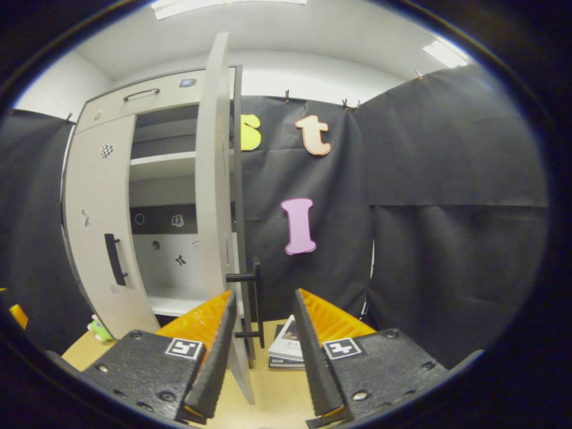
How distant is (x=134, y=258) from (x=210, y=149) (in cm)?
38.0

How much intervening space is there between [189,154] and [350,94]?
126.7cm

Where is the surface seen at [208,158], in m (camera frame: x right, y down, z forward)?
(-0.055, -0.047, 0.125)

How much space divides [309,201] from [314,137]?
0.40 m

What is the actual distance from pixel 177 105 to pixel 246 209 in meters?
0.63

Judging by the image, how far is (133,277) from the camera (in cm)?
31.4

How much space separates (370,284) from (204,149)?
1.27 meters

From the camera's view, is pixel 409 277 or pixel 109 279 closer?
pixel 109 279

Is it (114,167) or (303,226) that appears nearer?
(114,167)

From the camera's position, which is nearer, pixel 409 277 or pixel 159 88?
pixel 159 88

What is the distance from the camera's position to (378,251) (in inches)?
39.89

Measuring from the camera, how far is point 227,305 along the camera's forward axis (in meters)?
0.12

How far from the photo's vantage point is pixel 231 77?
33.6 centimetres

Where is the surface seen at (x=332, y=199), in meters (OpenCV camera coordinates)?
(0.250, -0.093, 1.007)

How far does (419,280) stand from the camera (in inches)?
28.67

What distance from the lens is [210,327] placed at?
3.37 inches

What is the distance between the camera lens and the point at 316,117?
0.97 meters

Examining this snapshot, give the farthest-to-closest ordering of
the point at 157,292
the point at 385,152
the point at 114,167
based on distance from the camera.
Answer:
1. the point at 385,152
2. the point at 157,292
3. the point at 114,167

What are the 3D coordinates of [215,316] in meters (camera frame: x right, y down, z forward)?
(-0.042, 0.074, 0.099)

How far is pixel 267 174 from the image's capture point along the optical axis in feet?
3.00

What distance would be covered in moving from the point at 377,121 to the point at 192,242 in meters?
1.16

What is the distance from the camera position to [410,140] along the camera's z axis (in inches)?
27.87

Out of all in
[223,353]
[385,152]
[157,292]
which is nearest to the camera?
[223,353]
